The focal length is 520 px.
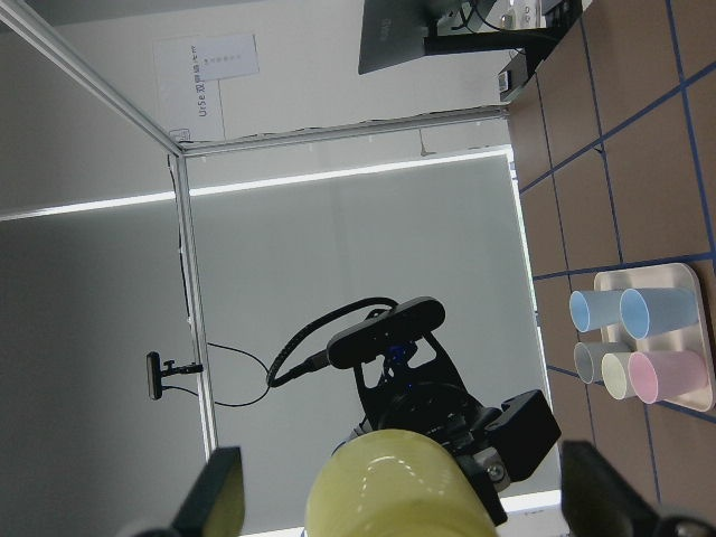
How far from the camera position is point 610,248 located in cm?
98.1

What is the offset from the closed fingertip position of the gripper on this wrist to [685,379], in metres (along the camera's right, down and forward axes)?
(0.450, 0.101, 0.577)

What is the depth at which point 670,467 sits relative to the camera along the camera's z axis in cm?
87.8

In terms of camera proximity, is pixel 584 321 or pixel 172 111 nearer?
pixel 584 321

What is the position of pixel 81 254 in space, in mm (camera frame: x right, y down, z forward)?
(-1354, -68, 2521)

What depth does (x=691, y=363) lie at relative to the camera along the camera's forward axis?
2.445ft

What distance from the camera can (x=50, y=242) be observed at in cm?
252.6

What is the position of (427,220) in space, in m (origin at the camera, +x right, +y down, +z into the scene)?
(0.330, -0.233, 2.542)

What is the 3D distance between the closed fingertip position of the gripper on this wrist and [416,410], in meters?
0.177

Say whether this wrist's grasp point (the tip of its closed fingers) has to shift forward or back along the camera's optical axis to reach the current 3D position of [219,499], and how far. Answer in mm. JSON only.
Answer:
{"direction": "back", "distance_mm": 37}

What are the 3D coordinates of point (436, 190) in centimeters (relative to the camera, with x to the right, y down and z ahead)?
(37.5, -38.2, 255.4)

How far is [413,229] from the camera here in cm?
253.8

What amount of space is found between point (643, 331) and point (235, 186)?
212.1 centimetres

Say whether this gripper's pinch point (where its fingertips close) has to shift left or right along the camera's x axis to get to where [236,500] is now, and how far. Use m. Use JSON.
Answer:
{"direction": "left", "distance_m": 0.045}

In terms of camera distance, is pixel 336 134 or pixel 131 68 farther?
pixel 131 68

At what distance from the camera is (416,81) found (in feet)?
8.725

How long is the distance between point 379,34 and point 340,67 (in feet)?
5.067

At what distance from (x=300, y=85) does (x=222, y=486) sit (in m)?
2.722

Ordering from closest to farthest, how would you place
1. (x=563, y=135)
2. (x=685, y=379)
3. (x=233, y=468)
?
(x=233, y=468), (x=685, y=379), (x=563, y=135)

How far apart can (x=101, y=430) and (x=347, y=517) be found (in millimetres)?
2683

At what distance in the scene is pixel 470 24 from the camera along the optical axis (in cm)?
124.6

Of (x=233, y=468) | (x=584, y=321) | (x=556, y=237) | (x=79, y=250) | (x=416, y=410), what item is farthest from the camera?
(x=79, y=250)

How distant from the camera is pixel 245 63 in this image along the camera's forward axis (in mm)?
2654

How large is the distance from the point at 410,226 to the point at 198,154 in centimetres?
130.5

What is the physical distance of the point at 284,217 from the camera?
2.537 metres

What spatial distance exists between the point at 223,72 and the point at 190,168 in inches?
55.35
